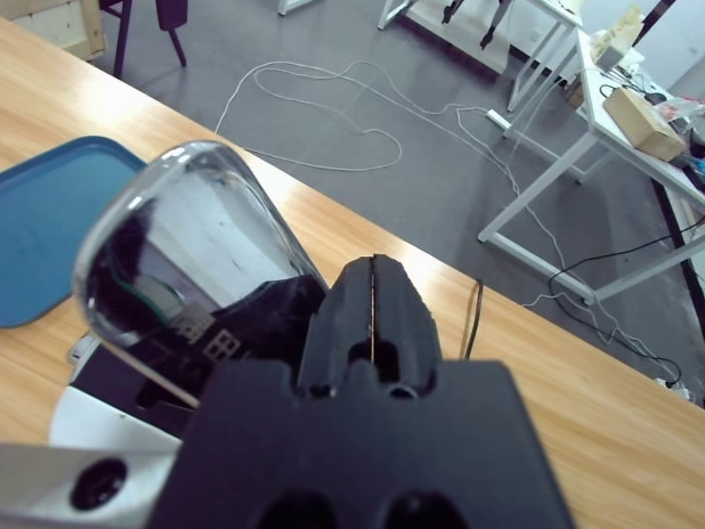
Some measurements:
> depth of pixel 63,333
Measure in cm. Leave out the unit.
32.0
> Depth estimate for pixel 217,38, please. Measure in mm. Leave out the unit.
2010
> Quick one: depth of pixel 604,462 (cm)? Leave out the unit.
43.9
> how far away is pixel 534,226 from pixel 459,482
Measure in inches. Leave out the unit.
92.7
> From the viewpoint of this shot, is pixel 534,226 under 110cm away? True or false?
false
